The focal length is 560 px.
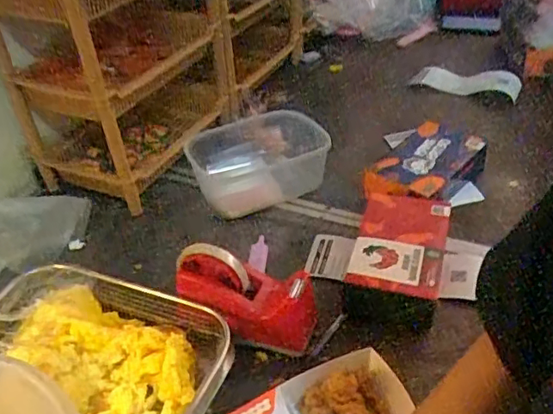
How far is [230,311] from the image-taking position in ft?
2.089

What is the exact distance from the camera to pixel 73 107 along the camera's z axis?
0.824 m

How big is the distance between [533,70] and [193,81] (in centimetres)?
65.2

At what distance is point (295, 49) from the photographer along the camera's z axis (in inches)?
46.08

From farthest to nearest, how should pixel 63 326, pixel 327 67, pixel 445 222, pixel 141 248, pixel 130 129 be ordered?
pixel 327 67 > pixel 130 129 > pixel 141 248 > pixel 445 222 > pixel 63 326

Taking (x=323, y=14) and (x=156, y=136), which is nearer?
(x=156, y=136)

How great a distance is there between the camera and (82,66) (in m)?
0.838

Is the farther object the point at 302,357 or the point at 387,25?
the point at 387,25

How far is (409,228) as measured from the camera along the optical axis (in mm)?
722

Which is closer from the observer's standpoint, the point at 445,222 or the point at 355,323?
the point at 355,323

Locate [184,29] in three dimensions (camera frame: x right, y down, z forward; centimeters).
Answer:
(-16.7, -32.4, 103.0)

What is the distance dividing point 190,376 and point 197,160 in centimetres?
36.9

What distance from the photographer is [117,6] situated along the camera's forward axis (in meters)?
0.724

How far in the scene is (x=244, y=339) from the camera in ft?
2.117

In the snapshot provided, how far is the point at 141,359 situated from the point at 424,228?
15.14 inches

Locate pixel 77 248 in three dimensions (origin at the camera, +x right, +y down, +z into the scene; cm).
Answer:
(-28.4, 6.0, 82.0)

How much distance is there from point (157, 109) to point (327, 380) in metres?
0.569

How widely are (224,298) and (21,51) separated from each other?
484mm

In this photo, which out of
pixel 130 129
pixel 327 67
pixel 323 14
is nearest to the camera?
pixel 130 129

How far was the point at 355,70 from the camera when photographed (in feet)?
3.858

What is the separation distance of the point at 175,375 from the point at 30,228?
1.066 ft

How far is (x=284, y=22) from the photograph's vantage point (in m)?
1.178

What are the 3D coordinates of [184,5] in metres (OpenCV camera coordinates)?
(-0.162, -0.357, 1.000)
